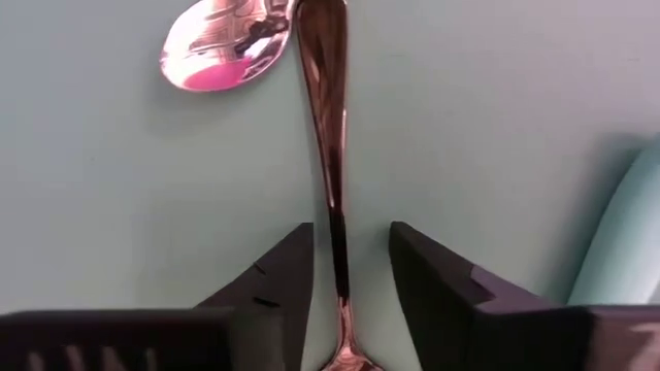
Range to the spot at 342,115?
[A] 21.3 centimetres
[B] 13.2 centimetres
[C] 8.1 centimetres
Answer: [C]
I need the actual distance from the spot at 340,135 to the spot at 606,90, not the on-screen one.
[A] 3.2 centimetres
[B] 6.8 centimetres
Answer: [B]
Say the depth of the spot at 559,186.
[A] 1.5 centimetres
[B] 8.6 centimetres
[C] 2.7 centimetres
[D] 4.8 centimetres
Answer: [B]
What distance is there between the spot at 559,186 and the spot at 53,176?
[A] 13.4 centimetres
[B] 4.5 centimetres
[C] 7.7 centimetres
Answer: [A]
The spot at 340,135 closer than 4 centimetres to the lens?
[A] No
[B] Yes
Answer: [A]
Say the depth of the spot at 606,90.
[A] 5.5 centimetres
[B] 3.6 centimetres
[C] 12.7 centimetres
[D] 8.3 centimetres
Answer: [D]
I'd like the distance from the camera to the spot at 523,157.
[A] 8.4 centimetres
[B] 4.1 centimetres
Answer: [A]
